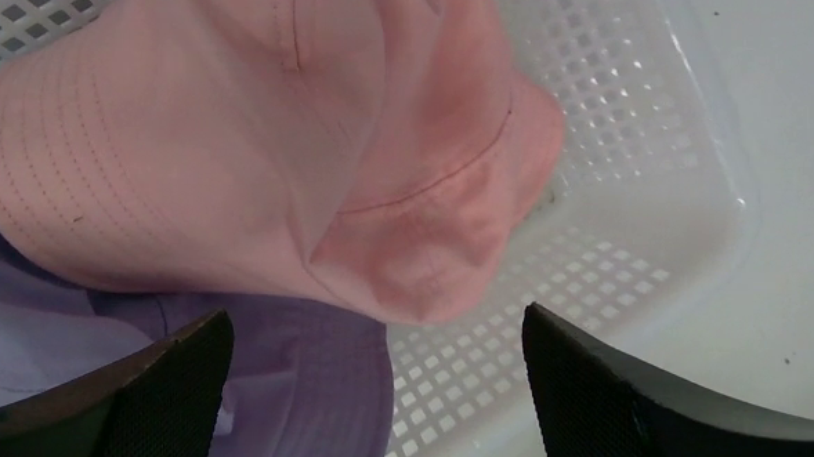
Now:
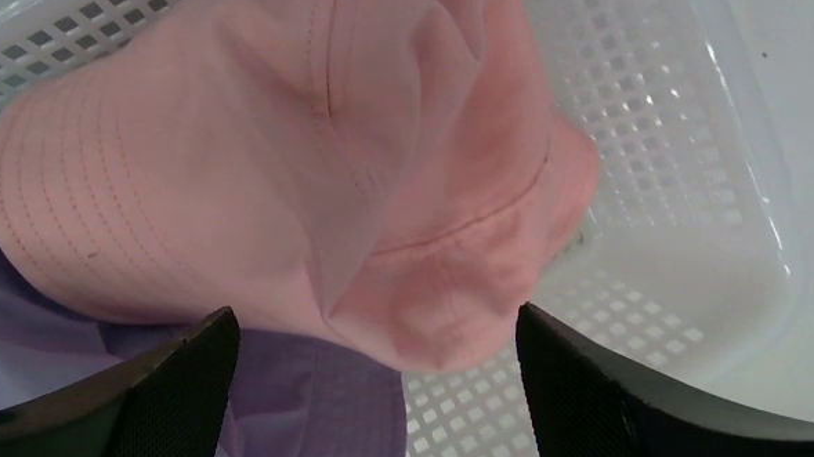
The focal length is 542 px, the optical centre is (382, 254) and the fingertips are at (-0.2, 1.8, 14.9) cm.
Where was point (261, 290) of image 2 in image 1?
[246, 251]
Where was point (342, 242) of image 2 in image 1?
[319, 193]
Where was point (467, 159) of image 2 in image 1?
[435, 115]
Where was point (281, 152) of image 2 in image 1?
[256, 109]
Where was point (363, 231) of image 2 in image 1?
[339, 183]
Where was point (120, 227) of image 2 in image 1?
[104, 190]
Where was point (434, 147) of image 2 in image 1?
[403, 104]
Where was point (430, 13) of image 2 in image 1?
out of view
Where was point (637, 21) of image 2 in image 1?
out of view
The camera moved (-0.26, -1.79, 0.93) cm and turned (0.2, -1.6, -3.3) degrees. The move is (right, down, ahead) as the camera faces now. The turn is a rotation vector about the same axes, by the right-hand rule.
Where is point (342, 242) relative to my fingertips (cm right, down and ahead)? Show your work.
Same point in image 1: (319, 193)
Lens distortion: small
With the camera's turn undone = (319, 193) rotated by (-0.2, 1.6, 3.3) degrees = (338, 192)
Parallax in y = 192 − 242 = -50 px
Pixels from centre = 192 − 254 = -62 px
Depth = (focal length × move down − pixels from centre × move ahead) / parallax = (542 × (-1.79) − (-62) × 0.93) / (-50) = (-970.18 − (-57.66)) / (-50) = -912.52 / (-50) = 18.3 cm
Right of the camera = (x − centre x) × depth / focal length = (342 − 382) × 18.3 / 542 = -1.4 cm
Down from the camera = (y − centre y) × depth / focal length = (242 − 254) × 18.3 / 542 = -0.4 cm
Offset = (right, down, depth) − fingertips = (-1.4, -0.4, 18.3) − (-0.2, 1.8, 14.9) = (-1.2, -2.2, 3.4) cm
Between the fingers? no
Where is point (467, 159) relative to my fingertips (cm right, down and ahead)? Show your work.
Same point in image 1: (435, 115)
Lens distortion: small
With the camera's turn undone = (435, 115) rotated by (-0.2, 1.6, 3.3) degrees = (458, 120)
Parallax in y = 120 − 159 = -39 px
Pixels from centre = 120 − 254 = -134 px
Depth = (focal length × move down − pixels from centre × move ahead) / parallax = (542 × (-1.79) − (-134) × 0.93) / (-39) = (-970.18 − (-124.62)) / (-39) = -845.56 / (-39) = 21.7 cm
Right of the camera = (x − centre x) × depth / focal length = (467 − 382) × 21.7 / 542 = 3.4 cm
Down from the camera = (y − centre y) × depth / focal length = (159 − 254) × 21.7 / 542 = -3.8 cm
Offset = (right, down, depth) − fingertips = (3.4, -3.8, 21.7) − (-0.2, 1.8, 14.9) = (3.6, -5.6, 6.8) cm
Between the fingers? no
